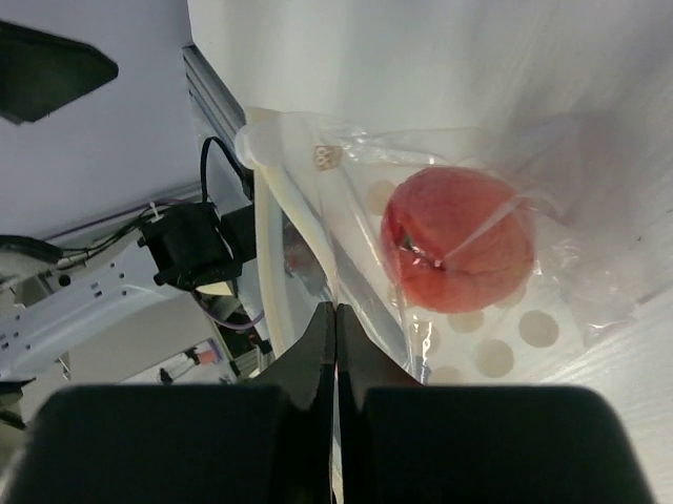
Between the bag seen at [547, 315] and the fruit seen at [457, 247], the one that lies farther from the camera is the bag.
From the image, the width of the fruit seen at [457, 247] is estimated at 6.1 centimeters.
